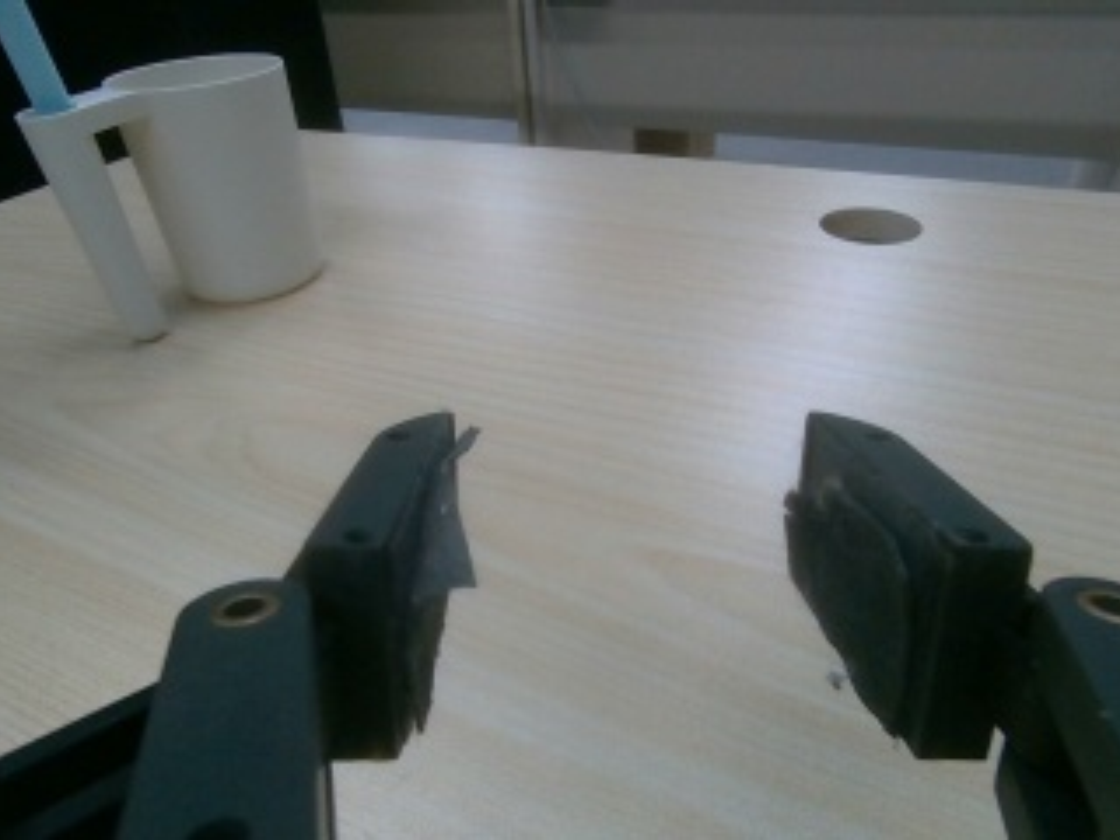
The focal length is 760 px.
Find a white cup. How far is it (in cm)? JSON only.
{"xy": [197, 110], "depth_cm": 29.9}
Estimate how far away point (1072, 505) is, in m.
0.219
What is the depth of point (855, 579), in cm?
8.6
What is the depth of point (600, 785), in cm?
16.1
